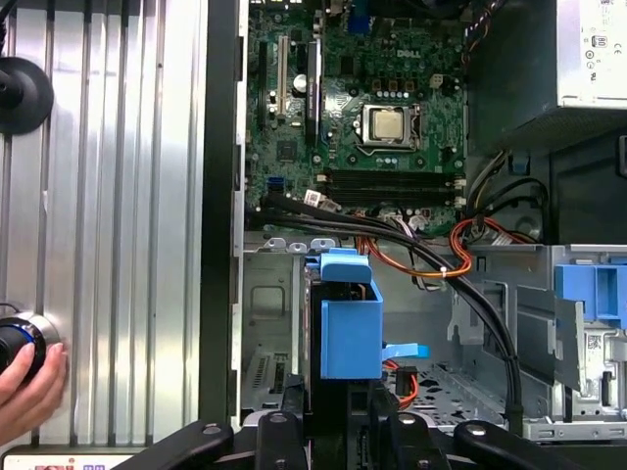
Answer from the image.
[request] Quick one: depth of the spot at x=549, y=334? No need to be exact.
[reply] 27 cm
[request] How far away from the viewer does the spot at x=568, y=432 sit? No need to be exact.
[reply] 28 cm
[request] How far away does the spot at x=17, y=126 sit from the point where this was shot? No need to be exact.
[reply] 41 cm
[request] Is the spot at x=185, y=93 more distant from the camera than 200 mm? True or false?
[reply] True
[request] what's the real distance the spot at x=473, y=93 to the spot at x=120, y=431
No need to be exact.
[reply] 53 cm
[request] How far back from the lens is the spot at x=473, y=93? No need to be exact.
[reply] 43 cm
